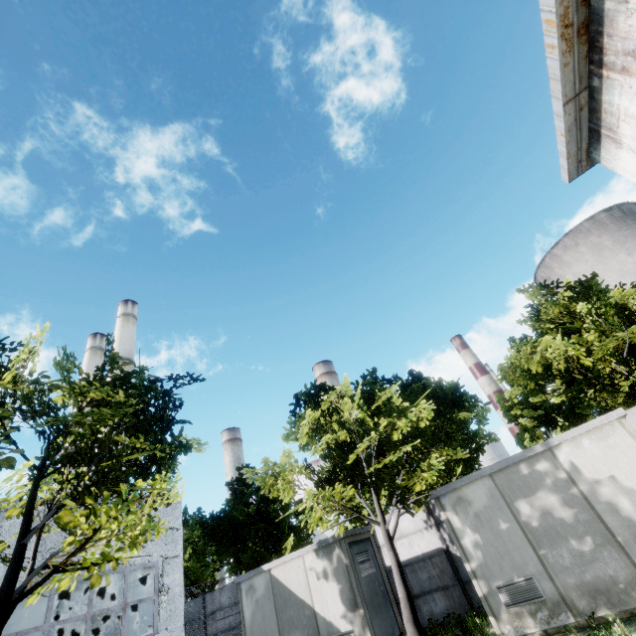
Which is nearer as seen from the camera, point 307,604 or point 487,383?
point 307,604

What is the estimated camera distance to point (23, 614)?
72.2 ft

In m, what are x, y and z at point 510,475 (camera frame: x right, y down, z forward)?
(5.34, 4.37, 8.83)

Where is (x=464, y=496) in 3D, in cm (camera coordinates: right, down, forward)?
(428, 521, 929)

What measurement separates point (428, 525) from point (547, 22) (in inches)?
633

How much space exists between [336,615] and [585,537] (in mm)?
7656

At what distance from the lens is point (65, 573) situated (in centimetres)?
816

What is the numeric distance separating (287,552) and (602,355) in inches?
767

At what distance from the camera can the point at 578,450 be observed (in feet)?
26.8

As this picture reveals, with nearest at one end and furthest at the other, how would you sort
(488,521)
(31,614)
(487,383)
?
1. (488,521)
2. (31,614)
3. (487,383)

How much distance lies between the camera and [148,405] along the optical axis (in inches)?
343

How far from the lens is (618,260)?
210ft

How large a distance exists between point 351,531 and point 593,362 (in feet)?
36.6

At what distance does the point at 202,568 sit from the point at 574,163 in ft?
105

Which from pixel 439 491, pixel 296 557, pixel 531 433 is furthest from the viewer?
pixel 531 433

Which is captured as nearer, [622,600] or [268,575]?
[622,600]

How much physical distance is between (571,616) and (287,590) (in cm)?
858

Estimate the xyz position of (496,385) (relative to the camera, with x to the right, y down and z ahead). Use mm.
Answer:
(39792, 14963, 70938)

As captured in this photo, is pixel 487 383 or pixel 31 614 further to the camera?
pixel 487 383

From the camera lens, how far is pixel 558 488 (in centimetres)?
814

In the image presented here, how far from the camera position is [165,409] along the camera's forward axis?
10367 millimetres

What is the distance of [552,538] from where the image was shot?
7891mm

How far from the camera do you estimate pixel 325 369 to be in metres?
76.2
